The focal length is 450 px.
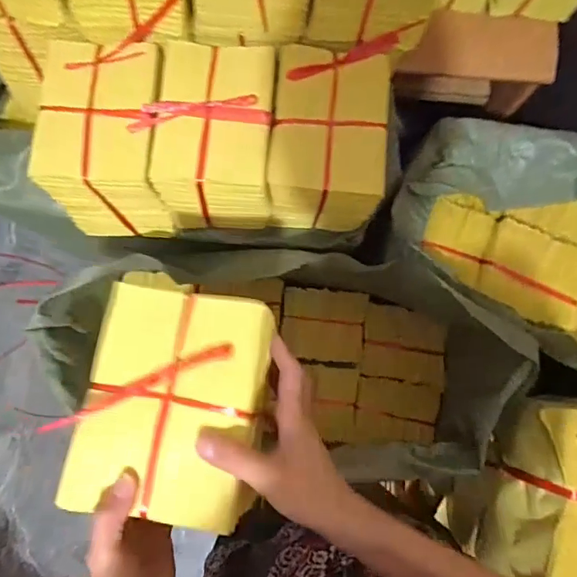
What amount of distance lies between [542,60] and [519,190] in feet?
0.70

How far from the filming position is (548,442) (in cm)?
52.1

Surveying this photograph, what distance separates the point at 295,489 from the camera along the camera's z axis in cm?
31.3

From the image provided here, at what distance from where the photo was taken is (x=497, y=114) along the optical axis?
79.4 centimetres

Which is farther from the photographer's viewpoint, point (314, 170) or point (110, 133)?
point (314, 170)

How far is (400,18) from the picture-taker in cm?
46.6

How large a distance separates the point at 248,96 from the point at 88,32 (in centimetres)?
18.2

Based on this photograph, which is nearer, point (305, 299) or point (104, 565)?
point (104, 565)

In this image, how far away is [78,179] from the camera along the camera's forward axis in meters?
0.46

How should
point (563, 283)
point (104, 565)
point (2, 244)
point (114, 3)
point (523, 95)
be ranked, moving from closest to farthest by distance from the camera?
1. point (104, 565)
2. point (114, 3)
3. point (563, 283)
4. point (523, 95)
5. point (2, 244)

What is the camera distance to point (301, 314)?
0.76m

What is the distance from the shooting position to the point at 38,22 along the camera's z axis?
47.4 cm

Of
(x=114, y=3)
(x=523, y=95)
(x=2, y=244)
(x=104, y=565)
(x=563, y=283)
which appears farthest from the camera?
(x=2, y=244)

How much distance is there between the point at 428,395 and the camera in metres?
0.74

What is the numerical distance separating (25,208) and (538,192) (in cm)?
71.4

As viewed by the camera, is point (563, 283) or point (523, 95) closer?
point (563, 283)

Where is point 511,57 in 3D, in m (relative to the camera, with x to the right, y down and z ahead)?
(0.341, -0.353, 0.692)

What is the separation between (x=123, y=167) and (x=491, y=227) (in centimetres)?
47.4

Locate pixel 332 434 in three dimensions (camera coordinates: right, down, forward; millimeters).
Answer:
(69, 230, 712)

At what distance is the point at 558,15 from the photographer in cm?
65.0

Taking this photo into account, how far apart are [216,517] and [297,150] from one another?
36.5 centimetres

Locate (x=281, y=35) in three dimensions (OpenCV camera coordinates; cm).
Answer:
(-0.7, -27.8, 49.8)

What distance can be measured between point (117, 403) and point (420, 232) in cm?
41.8
